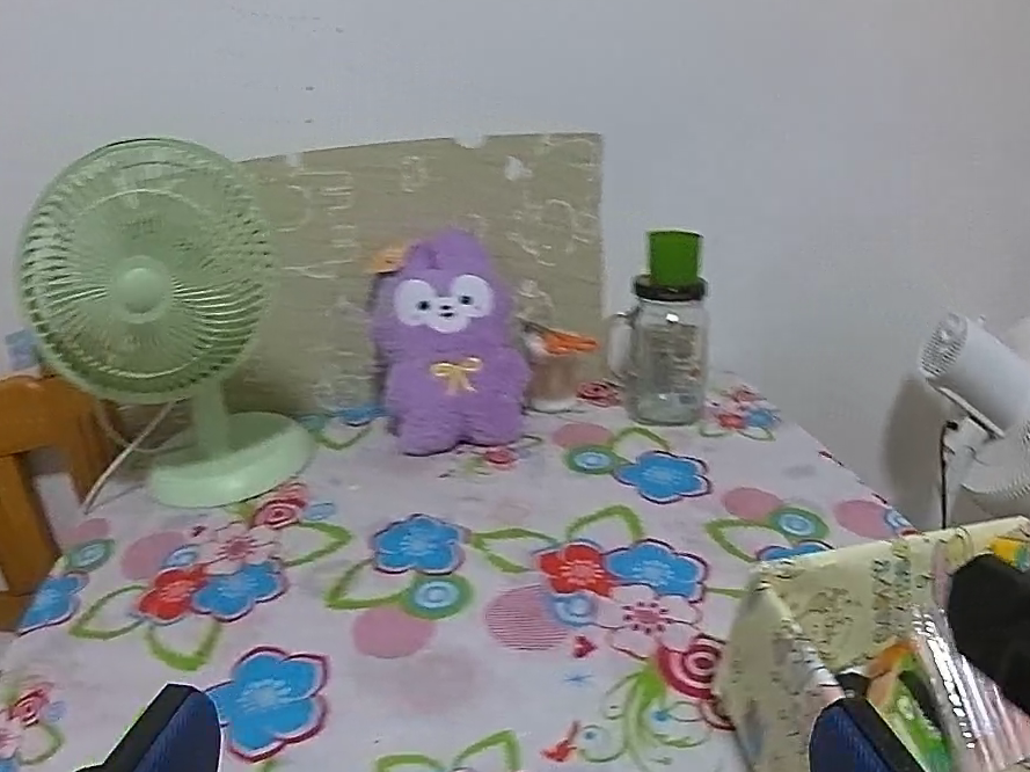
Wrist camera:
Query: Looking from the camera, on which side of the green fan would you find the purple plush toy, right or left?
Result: right
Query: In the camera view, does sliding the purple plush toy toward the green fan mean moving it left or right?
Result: left
